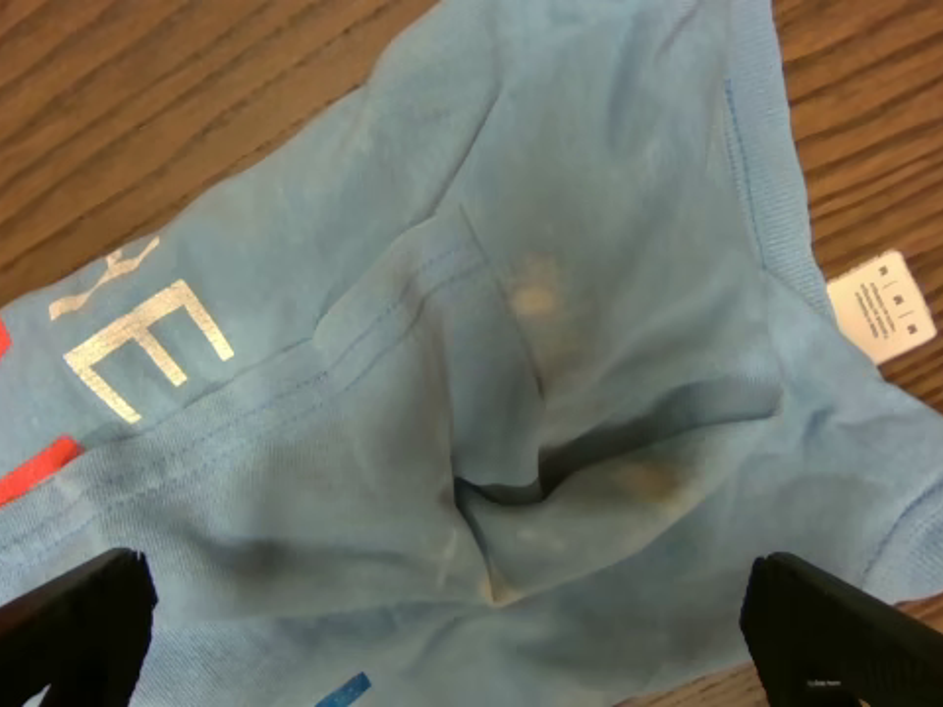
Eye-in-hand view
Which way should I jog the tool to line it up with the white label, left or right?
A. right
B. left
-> A
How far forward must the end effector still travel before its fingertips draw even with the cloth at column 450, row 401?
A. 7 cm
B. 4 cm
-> A
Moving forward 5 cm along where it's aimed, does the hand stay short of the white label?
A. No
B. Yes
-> B
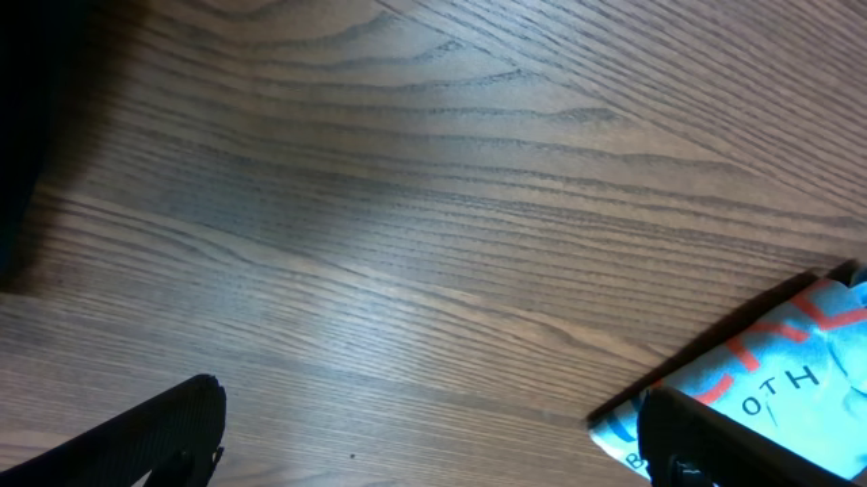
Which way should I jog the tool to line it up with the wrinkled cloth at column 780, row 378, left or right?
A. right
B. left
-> A
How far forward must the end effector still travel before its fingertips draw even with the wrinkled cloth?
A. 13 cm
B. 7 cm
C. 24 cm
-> A
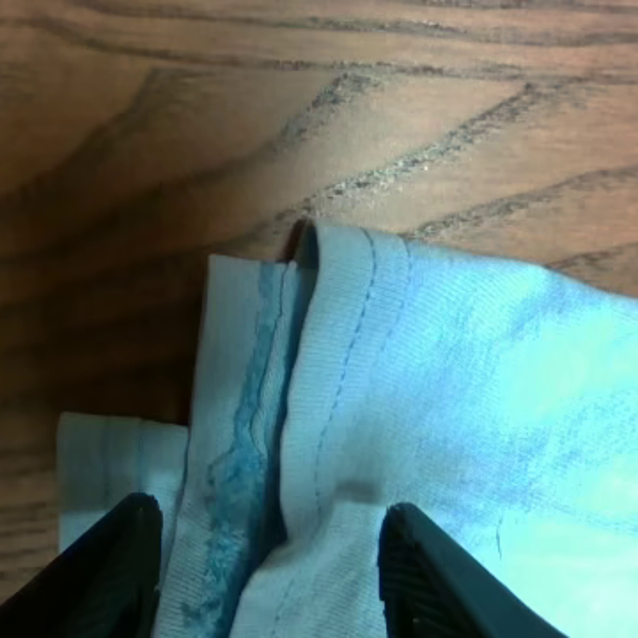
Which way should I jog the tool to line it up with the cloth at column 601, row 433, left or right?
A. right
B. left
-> A
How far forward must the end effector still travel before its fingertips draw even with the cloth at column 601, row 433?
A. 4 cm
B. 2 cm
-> B
